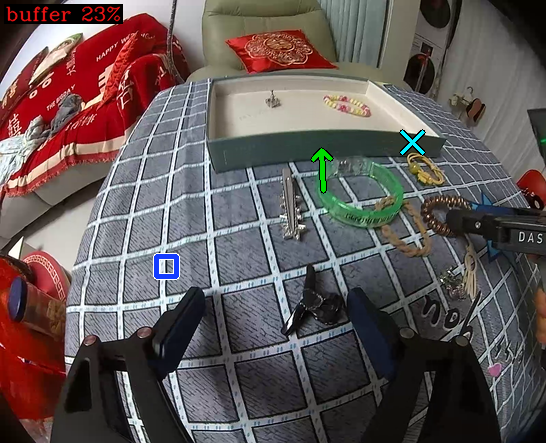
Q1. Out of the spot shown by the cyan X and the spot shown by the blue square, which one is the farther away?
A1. The spot shown by the cyan X.

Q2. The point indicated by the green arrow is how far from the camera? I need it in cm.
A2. Approximately 18.2 cm.

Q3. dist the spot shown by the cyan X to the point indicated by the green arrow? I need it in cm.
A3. Approximately 11.6 cm.

